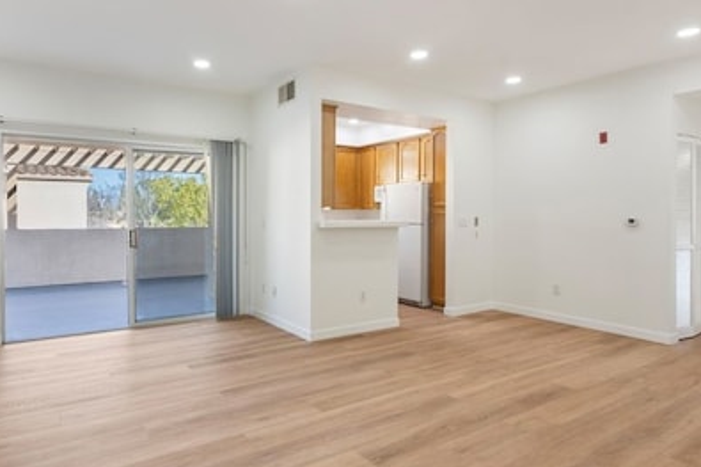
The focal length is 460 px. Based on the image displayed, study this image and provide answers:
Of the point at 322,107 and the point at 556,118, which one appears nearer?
the point at 322,107

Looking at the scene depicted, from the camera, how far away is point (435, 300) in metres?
6.36

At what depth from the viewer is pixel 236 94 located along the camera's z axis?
5484mm

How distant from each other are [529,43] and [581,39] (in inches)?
16.1

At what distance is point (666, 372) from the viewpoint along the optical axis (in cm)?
390

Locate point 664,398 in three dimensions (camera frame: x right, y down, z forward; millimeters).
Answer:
(2081, 1101, 3340)

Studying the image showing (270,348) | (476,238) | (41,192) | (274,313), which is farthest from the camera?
(41,192)

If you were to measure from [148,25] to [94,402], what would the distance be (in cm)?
280

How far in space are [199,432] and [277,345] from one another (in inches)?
70.9

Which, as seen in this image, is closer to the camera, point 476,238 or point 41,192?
point 476,238

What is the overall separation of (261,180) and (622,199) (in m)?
3.90

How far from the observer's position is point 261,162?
17.6ft

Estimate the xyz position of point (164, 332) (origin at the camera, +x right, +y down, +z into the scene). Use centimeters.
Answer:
(-200, 105, 470)

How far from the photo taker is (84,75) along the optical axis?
444 centimetres

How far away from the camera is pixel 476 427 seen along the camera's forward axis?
9.13 ft

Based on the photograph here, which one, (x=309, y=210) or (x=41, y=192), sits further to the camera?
(x=41, y=192)

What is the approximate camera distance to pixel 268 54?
4.11 m

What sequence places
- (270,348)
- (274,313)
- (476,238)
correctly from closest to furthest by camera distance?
1. (270,348)
2. (274,313)
3. (476,238)

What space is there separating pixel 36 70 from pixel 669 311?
21.7 ft

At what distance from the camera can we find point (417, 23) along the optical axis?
3576 mm

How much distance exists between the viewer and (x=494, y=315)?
592 cm

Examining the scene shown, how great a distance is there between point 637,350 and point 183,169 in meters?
5.02

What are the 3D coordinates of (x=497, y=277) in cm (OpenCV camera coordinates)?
(190, 57, 629)
